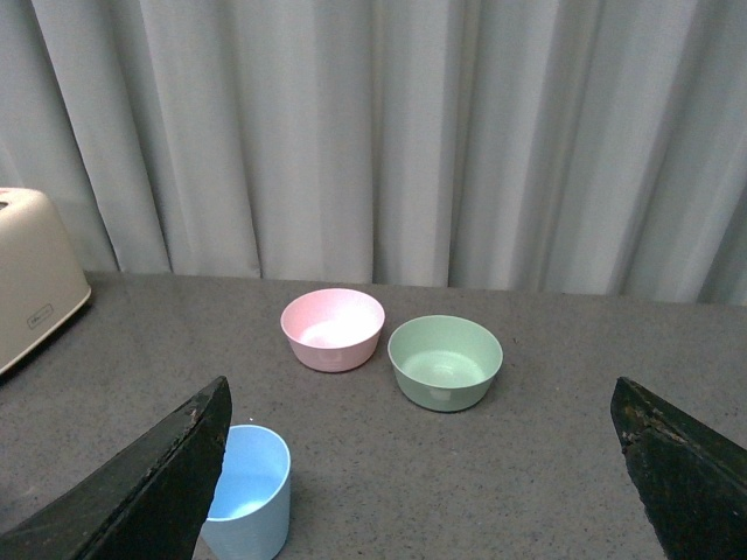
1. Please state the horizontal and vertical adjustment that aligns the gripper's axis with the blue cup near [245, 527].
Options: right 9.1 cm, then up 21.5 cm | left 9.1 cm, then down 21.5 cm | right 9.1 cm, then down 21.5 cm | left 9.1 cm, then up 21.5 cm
left 9.1 cm, then down 21.5 cm
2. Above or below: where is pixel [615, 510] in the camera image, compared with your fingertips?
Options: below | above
below
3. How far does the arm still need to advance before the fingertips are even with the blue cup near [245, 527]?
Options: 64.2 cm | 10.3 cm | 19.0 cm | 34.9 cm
10.3 cm
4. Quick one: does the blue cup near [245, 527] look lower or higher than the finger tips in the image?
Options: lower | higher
lower
